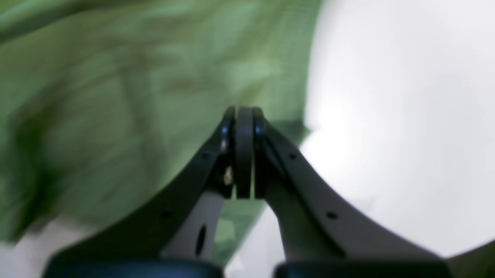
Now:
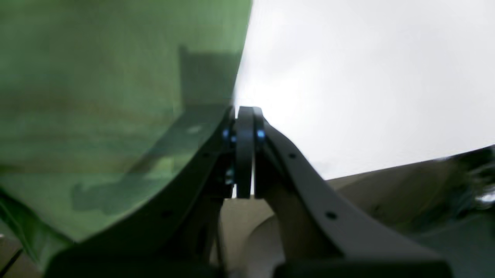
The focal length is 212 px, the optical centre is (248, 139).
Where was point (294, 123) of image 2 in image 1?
[394, 210]
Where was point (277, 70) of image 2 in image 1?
[378, 174]
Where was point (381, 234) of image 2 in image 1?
on the gripper
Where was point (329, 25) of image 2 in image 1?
[416, 145]
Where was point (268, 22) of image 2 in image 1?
[371, 148]
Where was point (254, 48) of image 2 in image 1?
[362, 162]
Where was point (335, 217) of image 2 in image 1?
on the gripper
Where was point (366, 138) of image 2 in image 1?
[465, 223]
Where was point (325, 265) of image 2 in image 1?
on the gripper
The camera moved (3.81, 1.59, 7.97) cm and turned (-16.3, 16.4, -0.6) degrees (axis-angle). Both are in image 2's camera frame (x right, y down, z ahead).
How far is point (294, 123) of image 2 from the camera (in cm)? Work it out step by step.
Same point in image 1: (394, 210)
Lens distortion: small
Corrected for the turn = (394, 210) rotated by (16.3, -16.4, 0.6) degrees = (313, 143)
Shift in y = 143 - 123 = 20 px
Pixels from centre = 143 - 139 = 4 px
Depth = (focal length × move down - pixels from centre × move ahead) / shift = (212 × 1.59 - 4 × 7.97) / 20 = (337.08 - 31.88) / 20 = 305.2 / 20 = 15.3 cm
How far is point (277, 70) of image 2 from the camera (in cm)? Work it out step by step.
Same point in image 1: (378, 174)
Lens distortion: small
Corrected for the turn = (378, 174) rotated by (16.3, -16.4, 0.6) degrees = (305, 113)
Shift in y = 113 - 70 = 43 px
Pixels from centre = 113 - 139 = -26 px
Depth = (focal length × move down - pixels from centre × move ahead) / shift = (212 × 1.59 - (-26) × 7.97) / 43 = (337.08 - (-207.22)) / 43 = 544.3 / 43 = 12.7 cm
